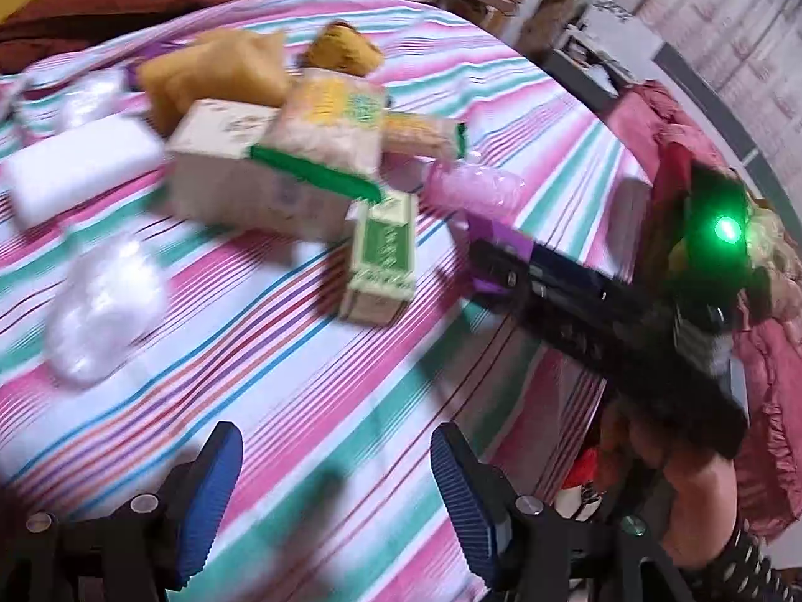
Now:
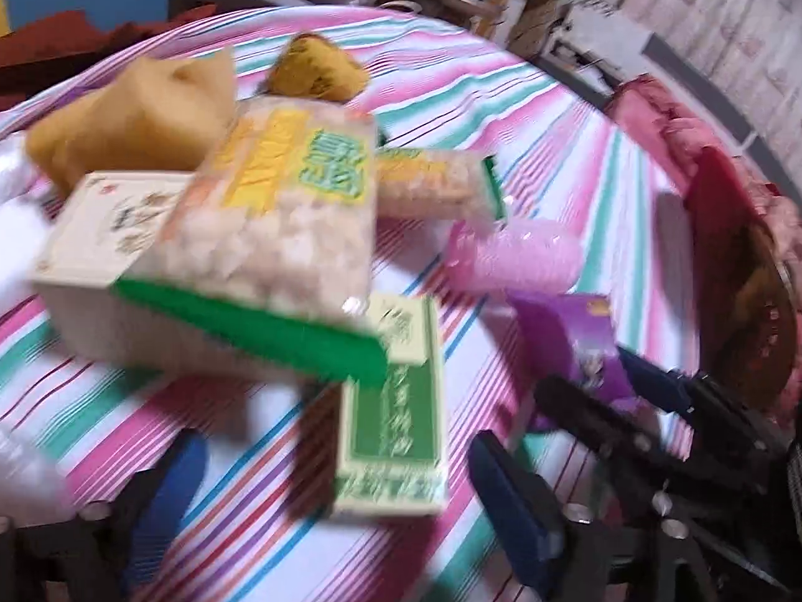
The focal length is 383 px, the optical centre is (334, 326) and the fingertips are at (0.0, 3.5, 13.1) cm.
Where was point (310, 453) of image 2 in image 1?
[331, 277]
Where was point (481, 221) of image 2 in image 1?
[448, 159]
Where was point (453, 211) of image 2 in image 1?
[431, 152]
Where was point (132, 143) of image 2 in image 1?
[233, 84]
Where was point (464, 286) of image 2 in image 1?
[436, 202]
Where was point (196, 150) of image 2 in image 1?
[272, 95]
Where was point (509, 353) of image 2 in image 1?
[461, 248]
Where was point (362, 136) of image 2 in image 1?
[378, 99]
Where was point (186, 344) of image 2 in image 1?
[259, 207]
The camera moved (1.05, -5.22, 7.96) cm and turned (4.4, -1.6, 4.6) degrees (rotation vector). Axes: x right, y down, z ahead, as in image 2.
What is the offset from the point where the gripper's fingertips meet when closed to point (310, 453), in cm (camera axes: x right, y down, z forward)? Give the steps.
Match in image 1: (331, 277)
Lens distortion: small
Corrected for the turn = (331, 277) rotated by (-4.4, 1.6, -4.6) degrees = (339, 307)
Shift in y = 307 - 453 = -146 px
Pixels from centre = 307 - 326 = -19 px
Depth = (focal length * move down - pixels from centre * move ahead) / shift = (383 * (-5.22) - (-19) * 7.96) / (-146) = (-1999.26 - (-151.24)) / (-146) = -1848.02 / (-146) = 12.7 cm
Right of the camera ≈ -0.8 cm
Down from the camera ≈ 4.4 cm
Offset = (right, down, depth) - fingertips = (-0.8, 4.4, 12.7) - (0.0, 3.5, 13.1) = (-0.8, 0.9, -0.4) cm
Between the fingers? yes
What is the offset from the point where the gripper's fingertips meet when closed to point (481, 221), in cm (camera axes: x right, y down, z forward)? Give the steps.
Match in image 1: (448, 159)
Lens distortion: too large to triangulate
Depth ≈ 14.8 cm
Right of the camera ≈ 6.1 cm
Down from the camera ≈ -4.4 cm
Offset = (right, down, depth) - fingertips = (6.1, -4.4, 14.8) - (0.0, 3.5, 13.1) = (6.1, -7.9, 1.7) cm
Between the fingers? no
